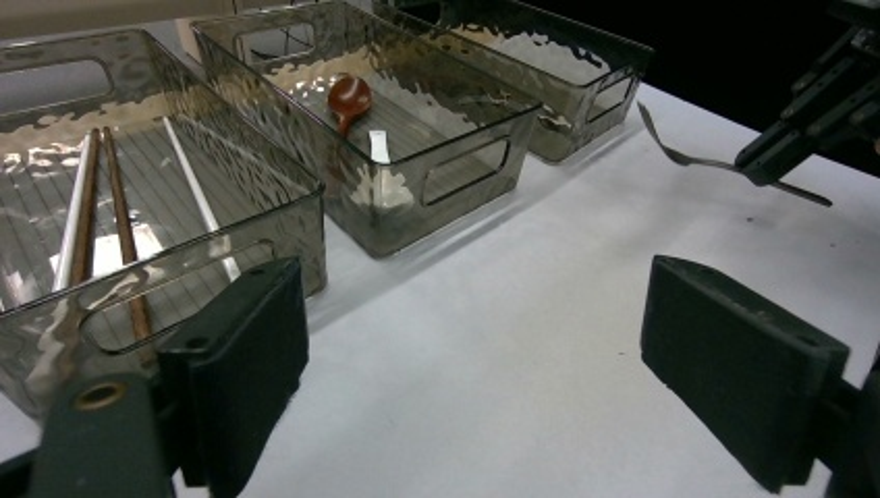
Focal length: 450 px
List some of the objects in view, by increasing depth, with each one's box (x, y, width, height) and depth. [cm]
1. brown chopstick: [104, 127, 48, 213], 24.2 cm
2. brown chopstick: [68, 129, 32, 155], 27.1 cm
3. white chopstick: [52, 131, 46, 159], 27.4 cm
4. white chopstick: [162, 116, 79, 166], 31.4 cm
5. clear gray plastic bin: [0, 29, 326, 390], 32.8 cm
6. brown spoon: [328, 75, 44, 62], 41.4 cm
7. clear gray plastic bin: [193, 2, 347, 255], 42.1 cm
8. clear gray plastic bin: [365, 0, 289, 164], 50.4 cm

